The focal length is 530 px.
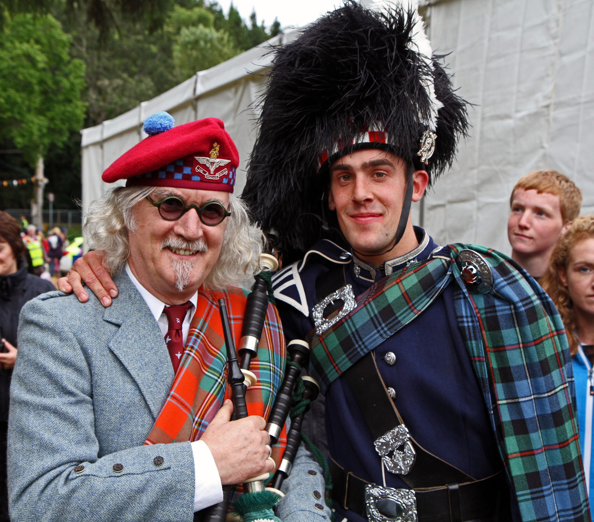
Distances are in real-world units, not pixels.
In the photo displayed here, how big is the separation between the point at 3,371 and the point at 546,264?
3290 mm

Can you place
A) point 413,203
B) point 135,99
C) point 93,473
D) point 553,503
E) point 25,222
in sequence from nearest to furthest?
point 93,473 → point 553,503 → point 413,203 → point 25,222 → point 135,99

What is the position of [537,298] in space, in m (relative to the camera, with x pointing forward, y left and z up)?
(1.91, -0.87, -0.14)

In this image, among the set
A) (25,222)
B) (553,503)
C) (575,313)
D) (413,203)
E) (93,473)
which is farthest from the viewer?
(25,222)

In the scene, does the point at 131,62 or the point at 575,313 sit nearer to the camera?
the point at 575,313

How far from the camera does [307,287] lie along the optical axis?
2340 mm

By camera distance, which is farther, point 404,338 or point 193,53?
point 193,53

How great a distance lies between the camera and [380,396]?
1.98 metres

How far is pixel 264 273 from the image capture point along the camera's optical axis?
2.22m

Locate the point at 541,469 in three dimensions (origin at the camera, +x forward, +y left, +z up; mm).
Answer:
(1825, -842, -720)

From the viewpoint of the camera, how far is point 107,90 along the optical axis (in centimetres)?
3384

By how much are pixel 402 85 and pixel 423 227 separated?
1737 millimetres

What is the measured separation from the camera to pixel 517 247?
2859 millimetres

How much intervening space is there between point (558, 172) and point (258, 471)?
226 centimetres

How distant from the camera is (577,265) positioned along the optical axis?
2318 millimetres

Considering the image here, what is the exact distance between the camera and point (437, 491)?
1.90 meters

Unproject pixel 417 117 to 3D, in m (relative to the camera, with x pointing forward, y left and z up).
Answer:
(2.18, -0.50, 0.59)

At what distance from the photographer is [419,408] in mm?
1956

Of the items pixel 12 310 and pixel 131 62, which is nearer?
pixel 12 310

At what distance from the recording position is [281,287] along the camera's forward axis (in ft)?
7.72

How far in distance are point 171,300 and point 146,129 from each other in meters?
0.65

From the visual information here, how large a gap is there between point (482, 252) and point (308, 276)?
2.47 ft

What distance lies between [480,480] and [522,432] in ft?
0.82
